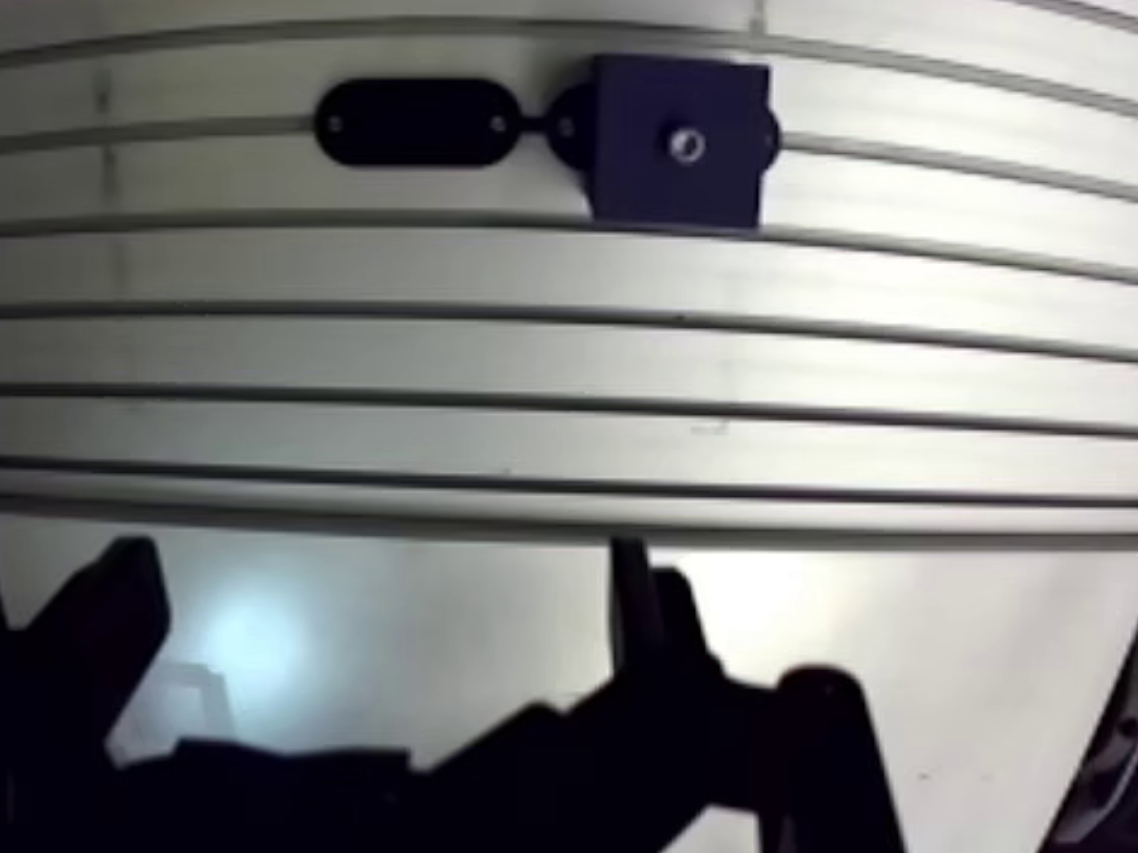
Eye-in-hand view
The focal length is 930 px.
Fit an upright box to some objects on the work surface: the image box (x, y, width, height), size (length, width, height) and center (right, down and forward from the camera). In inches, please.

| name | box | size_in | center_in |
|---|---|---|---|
| black oval plate | [314, 77, 210, 90] | [4.0, 1.6, 0.9] | [-2.9, -6.0, 17.3] |

